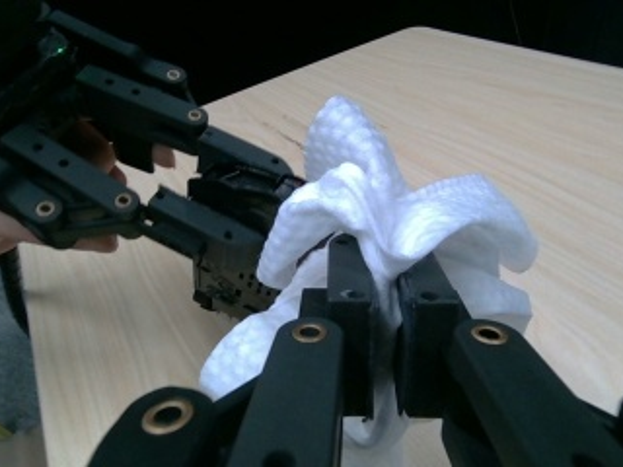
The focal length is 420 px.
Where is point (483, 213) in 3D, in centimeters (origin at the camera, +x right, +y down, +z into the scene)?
(3.9, -0.5, 9.2)

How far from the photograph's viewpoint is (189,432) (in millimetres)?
52

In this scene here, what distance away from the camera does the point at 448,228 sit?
8.7 centimetres

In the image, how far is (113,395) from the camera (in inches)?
9.64

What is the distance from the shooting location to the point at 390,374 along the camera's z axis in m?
0.086

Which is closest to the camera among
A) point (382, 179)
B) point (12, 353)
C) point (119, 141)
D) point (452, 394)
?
point (452, 394)

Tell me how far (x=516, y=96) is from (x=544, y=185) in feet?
0.528

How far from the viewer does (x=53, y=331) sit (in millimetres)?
291

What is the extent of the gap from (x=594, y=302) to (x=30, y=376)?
4.285 feet

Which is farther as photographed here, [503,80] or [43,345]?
[503,80]

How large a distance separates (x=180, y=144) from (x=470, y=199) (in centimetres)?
12.5

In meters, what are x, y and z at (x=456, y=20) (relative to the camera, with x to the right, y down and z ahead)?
(0.478, -0.700, 1.360)

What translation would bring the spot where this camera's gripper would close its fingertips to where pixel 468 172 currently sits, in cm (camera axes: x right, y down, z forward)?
(11.7, -5.8, 23.5)

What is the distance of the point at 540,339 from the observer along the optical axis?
0.221 meters

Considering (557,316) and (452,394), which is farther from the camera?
(557,316)

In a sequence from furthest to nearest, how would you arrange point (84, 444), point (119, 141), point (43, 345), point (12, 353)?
point (12, 353)
point (43, 345)
point (84, 444)
point (119, 141)

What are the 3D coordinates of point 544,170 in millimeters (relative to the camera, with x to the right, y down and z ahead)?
(188, -51, 330)

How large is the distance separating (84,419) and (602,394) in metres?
0.267

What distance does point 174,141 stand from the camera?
0.175 meters

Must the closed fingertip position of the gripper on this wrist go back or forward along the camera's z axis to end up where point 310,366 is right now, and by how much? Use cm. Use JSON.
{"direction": "back", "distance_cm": 5.2}

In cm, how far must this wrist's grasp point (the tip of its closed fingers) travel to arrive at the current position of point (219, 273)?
8.0

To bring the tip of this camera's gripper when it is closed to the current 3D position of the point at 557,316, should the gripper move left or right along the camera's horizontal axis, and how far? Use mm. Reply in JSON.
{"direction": "right", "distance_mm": 124}

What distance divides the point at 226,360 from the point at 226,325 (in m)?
0.189

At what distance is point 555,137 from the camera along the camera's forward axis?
0.364m

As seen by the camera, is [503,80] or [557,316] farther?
[503,80]

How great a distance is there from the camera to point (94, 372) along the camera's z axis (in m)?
0.260

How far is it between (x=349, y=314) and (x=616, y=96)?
0.464 m
